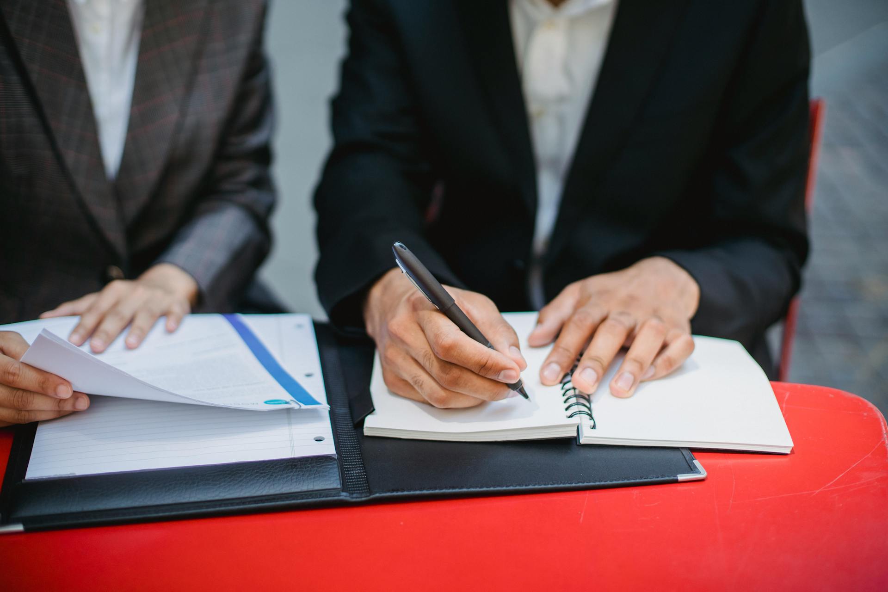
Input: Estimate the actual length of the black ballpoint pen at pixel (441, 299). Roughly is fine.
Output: 0.13 metres
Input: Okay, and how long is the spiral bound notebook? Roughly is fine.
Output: 0.27 metres
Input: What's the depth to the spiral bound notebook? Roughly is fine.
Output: 0.58 metres
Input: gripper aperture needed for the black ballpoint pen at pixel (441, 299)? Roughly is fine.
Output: 0.01 metres
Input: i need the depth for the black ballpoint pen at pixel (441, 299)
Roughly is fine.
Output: 0.58 metres
